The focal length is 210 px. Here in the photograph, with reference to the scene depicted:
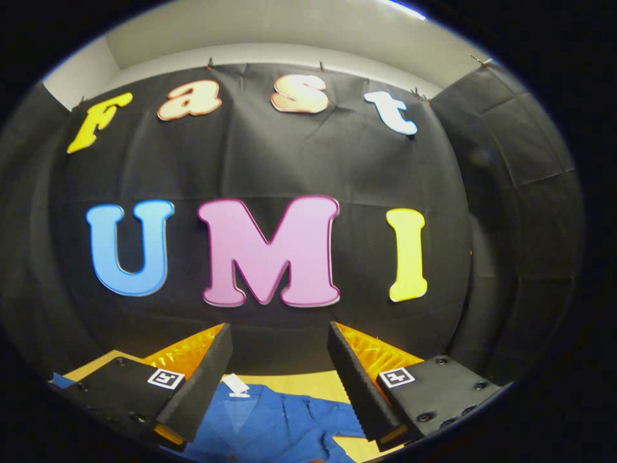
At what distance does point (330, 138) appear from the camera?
0.583 meters

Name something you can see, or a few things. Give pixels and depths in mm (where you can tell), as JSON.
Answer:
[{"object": "shirt", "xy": [273, 421]}, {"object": "tag", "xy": [236, 386], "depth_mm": 407}]

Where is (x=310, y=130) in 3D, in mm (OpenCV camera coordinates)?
(17, -358, 574)

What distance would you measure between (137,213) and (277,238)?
1.368 ft

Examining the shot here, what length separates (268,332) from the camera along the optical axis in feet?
1.603

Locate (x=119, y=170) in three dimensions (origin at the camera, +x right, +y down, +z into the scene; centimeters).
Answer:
(-59.1, -23.7, 41.8)

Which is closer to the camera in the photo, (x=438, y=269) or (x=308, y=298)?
(x=308, y=298)

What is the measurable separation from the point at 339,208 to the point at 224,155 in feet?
1.178

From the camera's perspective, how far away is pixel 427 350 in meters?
0.608

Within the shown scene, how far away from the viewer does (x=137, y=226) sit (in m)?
0.427

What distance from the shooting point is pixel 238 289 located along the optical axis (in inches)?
18.75

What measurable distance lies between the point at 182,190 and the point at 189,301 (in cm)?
34.8

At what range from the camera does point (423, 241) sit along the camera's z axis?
0.593 metres

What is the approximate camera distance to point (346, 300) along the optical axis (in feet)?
1.719

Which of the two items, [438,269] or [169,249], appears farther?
[438,269]

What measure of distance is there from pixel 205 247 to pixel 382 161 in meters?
0.608

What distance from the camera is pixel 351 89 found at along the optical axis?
64.5 cm

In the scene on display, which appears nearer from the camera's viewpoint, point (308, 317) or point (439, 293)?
point (308, 317)
